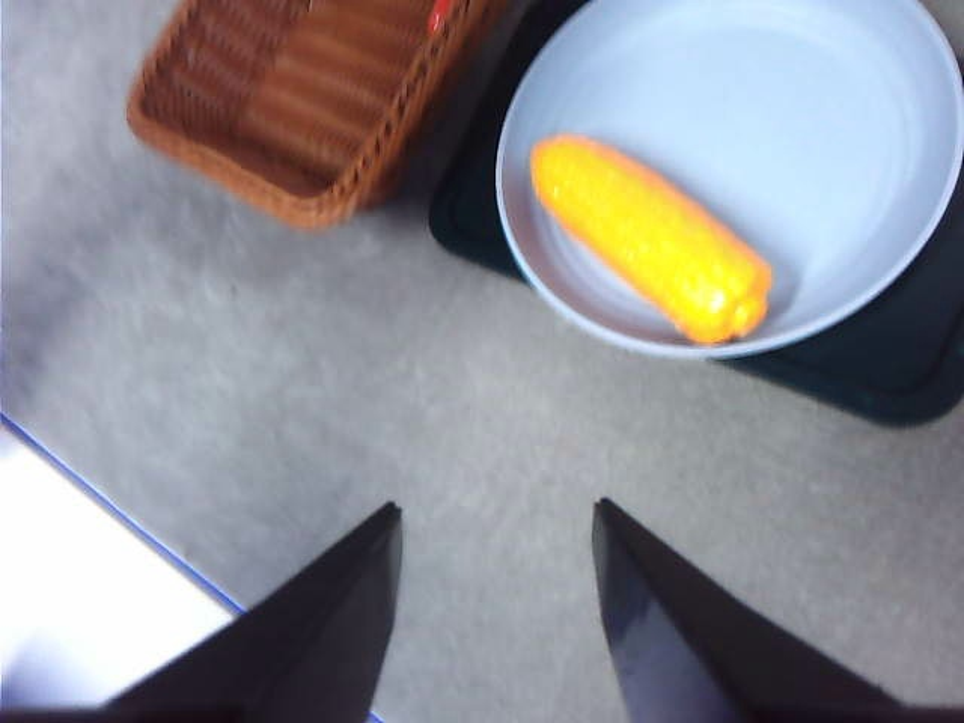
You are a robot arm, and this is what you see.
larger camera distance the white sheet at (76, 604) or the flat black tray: The white sheet
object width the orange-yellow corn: 4.4 cm
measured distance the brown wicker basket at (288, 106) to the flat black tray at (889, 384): 37.2 cm
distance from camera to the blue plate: 31.5 cm
